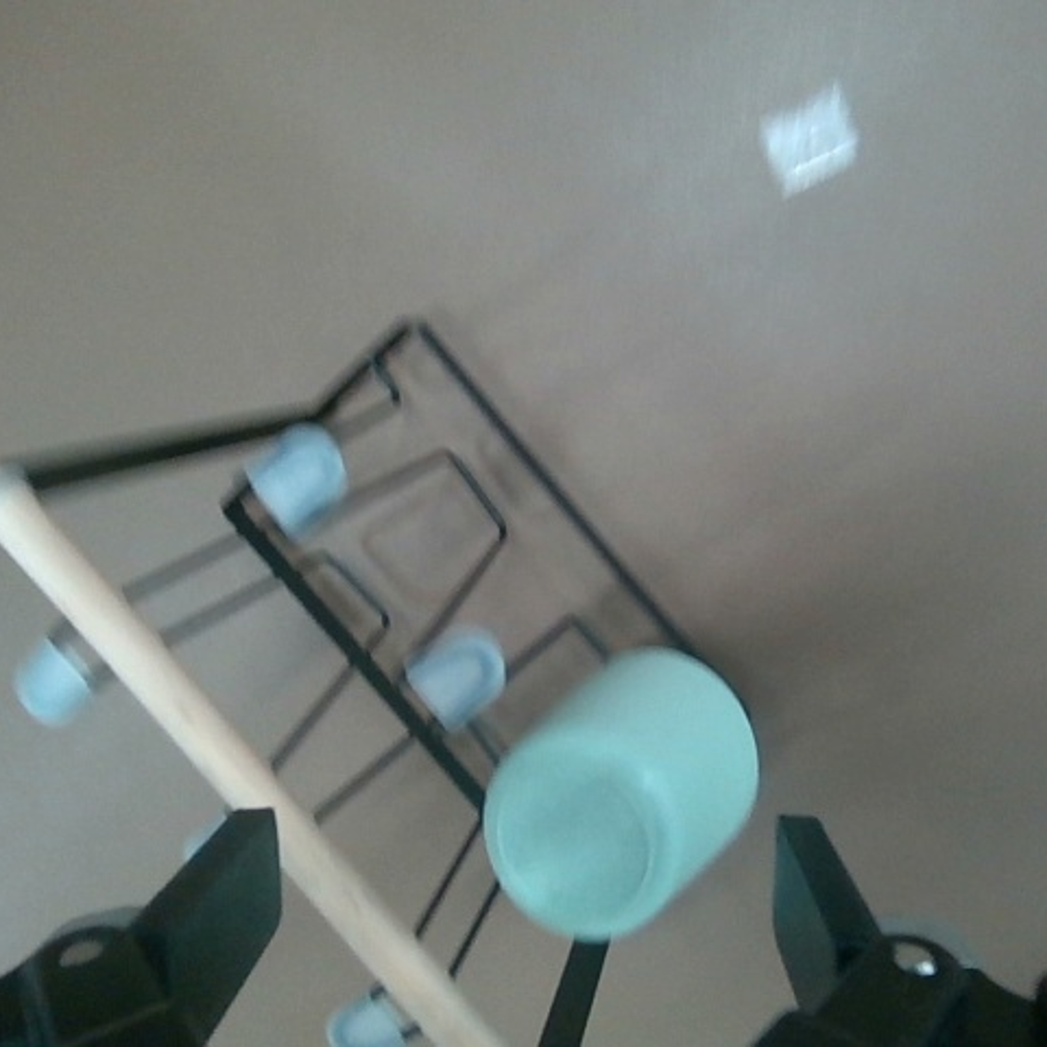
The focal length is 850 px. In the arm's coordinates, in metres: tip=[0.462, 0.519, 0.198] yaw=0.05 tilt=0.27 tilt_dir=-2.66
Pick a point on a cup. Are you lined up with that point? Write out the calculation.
Cup: pixel (629, 788)
Where the gripper would land: (676, 560)
Offset right in the image ≈ 0.004 m
Offset up in the image ≈ -0.032 m
Image right, in the arm's axes = (cos(yaw), sin(yaw)) = (cos(0.05), sin(0.05)) = (0.999, 0.050)
Image up, in the arm's axes = (-sin(yaw), cos(yaw)) = (-0.050, 0.999)
Move = offset right × image right + offset up × image up = 0.004 × (0.999, 0.050) + (-0.032) × (-0.050, 0.999) = (0.006, -0.032) m
Goal = tip + move = (0.462, 0.519) + (0.006, -0.032) = (0.468, 0.487) m
Length of the move = √(0.006² + (-0.032)²) = 0.033 m
Lined up (within 0.02 m)? 0.033 ≥ 0.02, so no
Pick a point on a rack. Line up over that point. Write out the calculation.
Rack: pixel (430, 472)
Where the gripper would land: (676, 560)
Offset right in the image ≈ -0.108 m
Offset up in the image ≈ 0.035 m
Image right, in the arm's axes = (cos(yaw), sin(yaw)) = (cos(0.05), sin(0.05)) = (0.999, 0.050)
Image up, in the arm's axes = (-sin(yaw), cos(yaw)) = (-0.050, 0.999)
Move = offset right × image right + offset up × image up = -0.108 × (0.999, 0.050) + 0.035 × (-0.050, 0.999) = (-0.110, 0.030) m
Goal = tip + move = (0.462, 0.519) + (-0.110, 0.030) = (0.352, 0.549) m
Length of the move = √((-0.110)² + 0.030²) = 0.114 m
Already lined up (within 0.02 m)? 0.114 ≥ 0.02, so no
